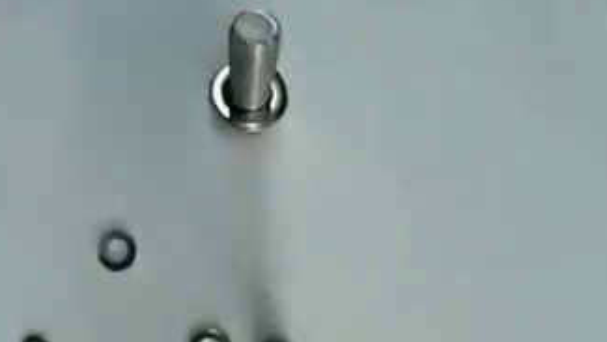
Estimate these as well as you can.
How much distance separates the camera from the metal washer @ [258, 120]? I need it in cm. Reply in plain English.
Roughly 17.5cm.

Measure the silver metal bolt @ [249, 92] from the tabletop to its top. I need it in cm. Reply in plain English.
I'd say 6.5cm.

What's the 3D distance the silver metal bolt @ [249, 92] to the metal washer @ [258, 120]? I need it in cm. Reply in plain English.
1.9cm or so.

